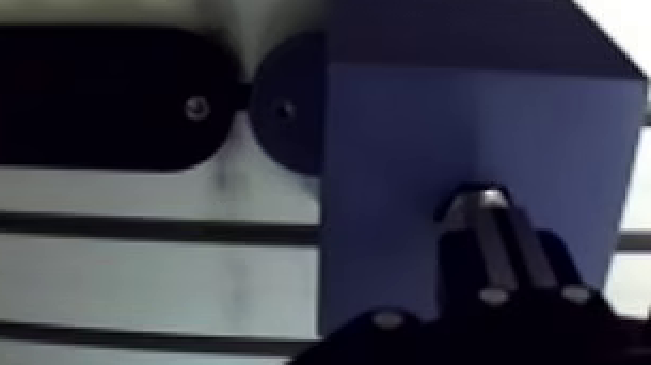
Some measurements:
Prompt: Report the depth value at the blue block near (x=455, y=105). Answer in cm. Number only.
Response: 17.9

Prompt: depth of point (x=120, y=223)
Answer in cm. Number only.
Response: 28.2

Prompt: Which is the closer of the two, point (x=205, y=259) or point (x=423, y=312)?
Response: point (x=423, y=312)

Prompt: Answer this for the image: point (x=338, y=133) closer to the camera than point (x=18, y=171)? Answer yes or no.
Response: Yes.

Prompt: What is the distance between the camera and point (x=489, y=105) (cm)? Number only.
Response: 17.9

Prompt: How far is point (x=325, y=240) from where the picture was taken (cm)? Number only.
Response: 19.5

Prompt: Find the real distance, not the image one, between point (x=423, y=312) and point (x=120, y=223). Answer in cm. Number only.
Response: 12.5

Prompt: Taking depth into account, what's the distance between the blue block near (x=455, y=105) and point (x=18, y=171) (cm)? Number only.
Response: 16.0

